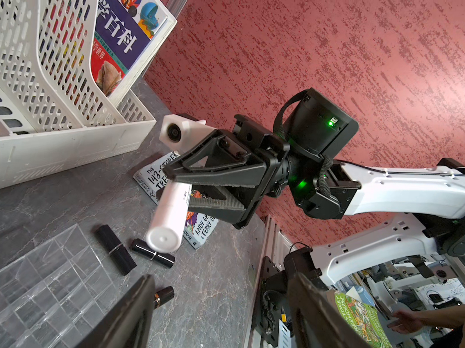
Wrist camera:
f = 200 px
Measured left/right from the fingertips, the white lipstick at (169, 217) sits 1.1 in to the left.
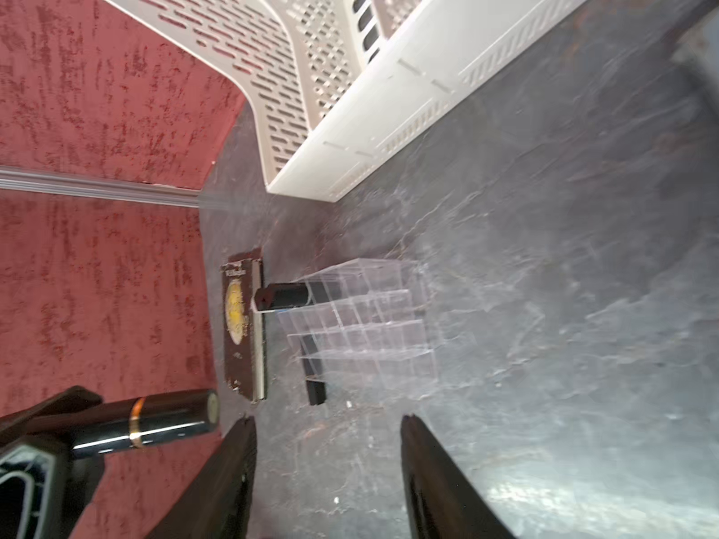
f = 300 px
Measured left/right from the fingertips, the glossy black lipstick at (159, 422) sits 2.8 in to the left.
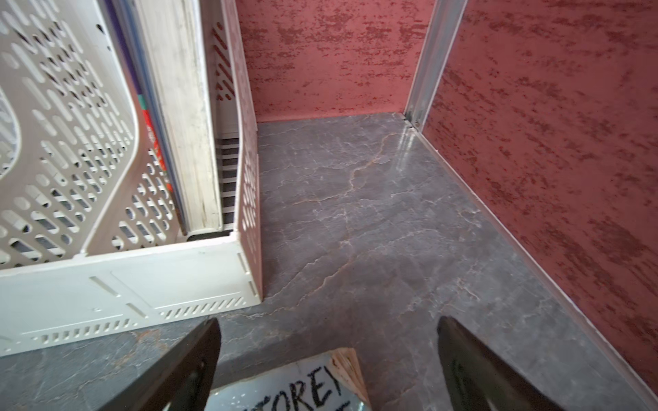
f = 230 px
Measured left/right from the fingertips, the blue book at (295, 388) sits 0.7 in to the left.
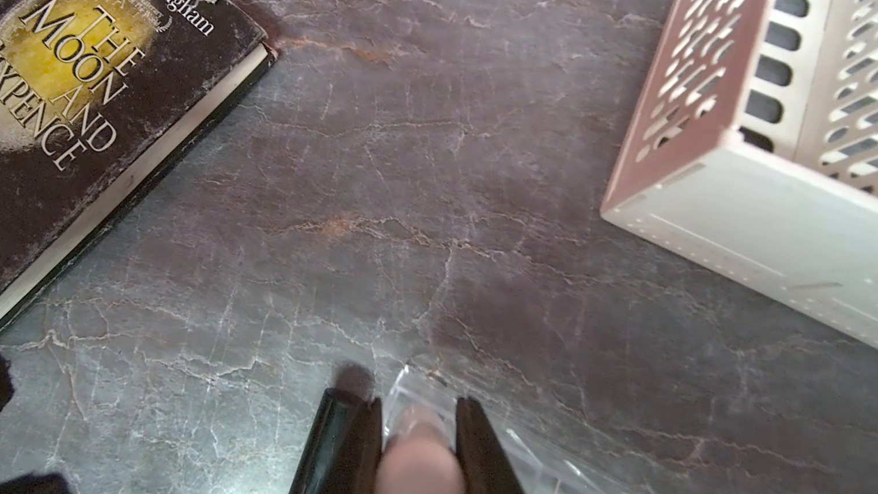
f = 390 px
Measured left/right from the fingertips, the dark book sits 7.7 in to the left.
